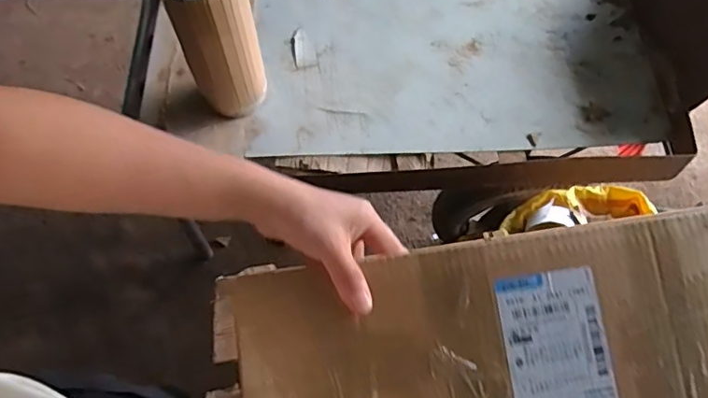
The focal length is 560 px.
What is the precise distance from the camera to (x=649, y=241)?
1.345 feet

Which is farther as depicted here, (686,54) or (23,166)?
(686,54)

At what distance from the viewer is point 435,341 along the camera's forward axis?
1.344ft

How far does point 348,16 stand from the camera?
1.216 meters

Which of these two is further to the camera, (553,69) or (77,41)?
(77,41)

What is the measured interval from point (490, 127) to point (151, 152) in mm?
834

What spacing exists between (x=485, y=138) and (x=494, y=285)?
27.96 inches

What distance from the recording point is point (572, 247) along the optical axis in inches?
16.36

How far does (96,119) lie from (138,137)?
26mm

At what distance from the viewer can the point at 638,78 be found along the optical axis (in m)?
1.089

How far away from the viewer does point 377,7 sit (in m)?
1.223

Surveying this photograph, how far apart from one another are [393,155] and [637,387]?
73.0cm

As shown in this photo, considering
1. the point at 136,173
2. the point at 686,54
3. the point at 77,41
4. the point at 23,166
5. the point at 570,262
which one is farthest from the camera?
the point at 77,41

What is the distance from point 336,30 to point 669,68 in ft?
2.306

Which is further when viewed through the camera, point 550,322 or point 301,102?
point 301,102

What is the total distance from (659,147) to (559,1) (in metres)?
0.401

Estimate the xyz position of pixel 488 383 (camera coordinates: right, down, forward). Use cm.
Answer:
(9.8, 13.4, 40.0)

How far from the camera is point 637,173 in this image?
38.38 inches

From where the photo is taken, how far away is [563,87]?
3.667 ft

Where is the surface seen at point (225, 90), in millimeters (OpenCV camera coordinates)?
(-218, -188, 986)

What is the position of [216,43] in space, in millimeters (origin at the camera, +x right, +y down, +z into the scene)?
(-212, -243, 891)

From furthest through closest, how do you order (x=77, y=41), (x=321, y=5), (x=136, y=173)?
(x=77, y=41), (x=321, y=5), (x=136, y=173)

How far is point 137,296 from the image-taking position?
1.427 meters
